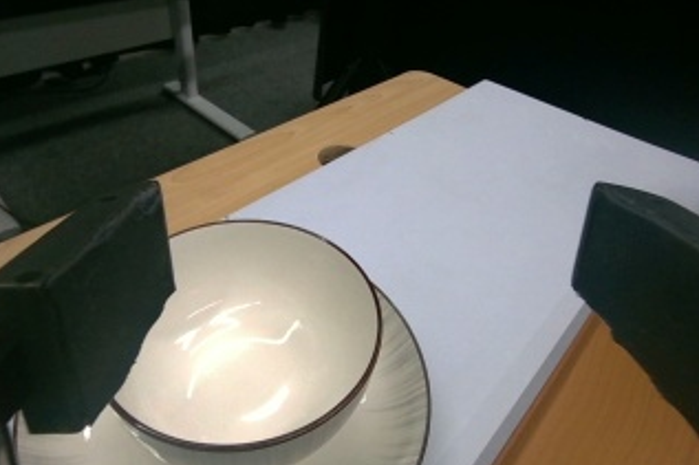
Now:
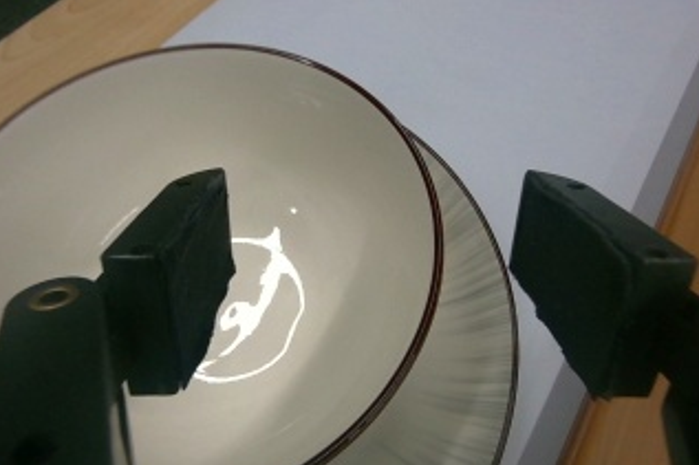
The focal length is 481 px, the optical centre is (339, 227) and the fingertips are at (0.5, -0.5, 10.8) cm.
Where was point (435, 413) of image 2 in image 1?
out of view
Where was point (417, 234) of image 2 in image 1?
[368, 342]
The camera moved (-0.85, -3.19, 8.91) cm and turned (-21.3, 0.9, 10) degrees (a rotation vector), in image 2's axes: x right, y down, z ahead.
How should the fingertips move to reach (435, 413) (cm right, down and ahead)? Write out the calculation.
Match in image 1: out of view, so can't triangulate
Depth ≈ 14.2 cm
Right of the camera = (x - centre x) × depth / focal length = (435 - 339) × 14.2 / 481 = 2.8 cm
Down from the camera = (y - centre y) × depth / focal length = (413 - 227) × 14.2 / 481 = 5.5 cm
Offset = (right, down, depth) - fingertips = (2.8, 5.5, 14.2) - (0.5, -0.5, 10.8) = (2.3, 6.0, 3.4) cm
Would the fingertips close on that exact spot? no
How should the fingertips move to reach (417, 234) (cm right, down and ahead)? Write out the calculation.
Match in image 1: (368, 342)
Lens distortion: small
Without the rotation = (368, 342) rotated by (21.3, -0.9, -10) degrees = (364, 156)
Parallax in y = 156 - 234 = -78 px
Pixels from centre = 156 - 227 = -71 px
Depth = (focal length × move down - pixels from centre × move ahead) / parallax = (481 × (-3.19) - (-71) × 8.91) / (-78) = (-1534.39 - (-632.61)) / (-78) = -901.78 / (-78) = 11.6 cm
Right of the camera = (x - centre x) × depth / focal length = (417 - 339) × 11.6 / 481 = 1.9 cm
Down from the camera = (y - centre y) × depth / focal length = (234 - 227) × 11.6 / 481 = 0.2 cm
Offset = (right, down, depth) - fingertips = (1.9, 0.2, 11.6) - (0.5, -0.5, 10.8) = (1.4, 0.7, 0.8) cm
Would the fingertips close on that exact spot? maybe
